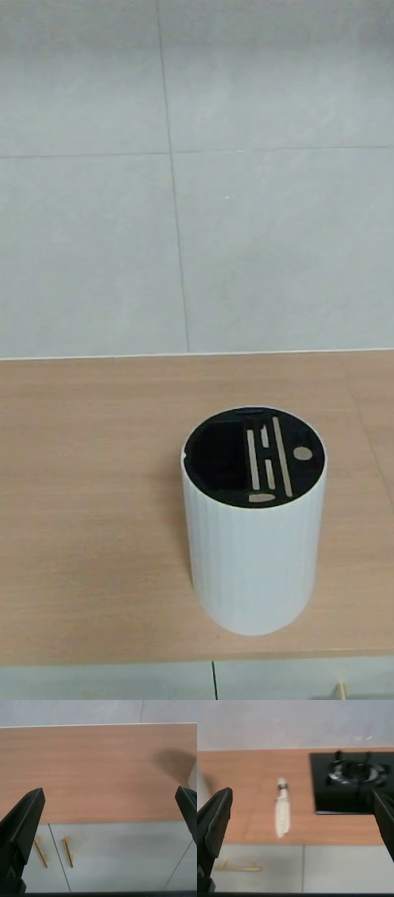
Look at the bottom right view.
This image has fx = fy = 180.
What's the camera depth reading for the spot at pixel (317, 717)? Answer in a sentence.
The spot at pixel (317, 717) has a depth from the camera of 80.6 cm.

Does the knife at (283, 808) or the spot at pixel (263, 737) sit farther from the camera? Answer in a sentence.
Looking at the knife at (283, 808) and the spot at pixel (263, 737), the one further back is the spot at pixel (263, 737).

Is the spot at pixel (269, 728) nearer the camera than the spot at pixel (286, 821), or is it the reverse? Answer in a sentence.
In the depth comparison of the spot at pixel (269, 728) and the spot at pixel (286, 821), the closer one is the spot at pixel (286, 821).

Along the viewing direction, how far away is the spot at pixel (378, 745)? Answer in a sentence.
The range from the camera to the spot at pixel (378, 745) is 87.8 cm.

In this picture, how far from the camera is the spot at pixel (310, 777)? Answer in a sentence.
The spot at pixel (310, 777) appears at a camera distance of 67.4 cm.

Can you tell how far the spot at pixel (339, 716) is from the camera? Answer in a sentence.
The camera's distance to the spot at pixel (339, 716) comes out to 80.0 cm.

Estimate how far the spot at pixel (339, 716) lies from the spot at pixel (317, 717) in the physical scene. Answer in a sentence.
A straight line from the spot at pixel (317, 717) to the spot at pixel (339, 716) would be 9.7 cm long.

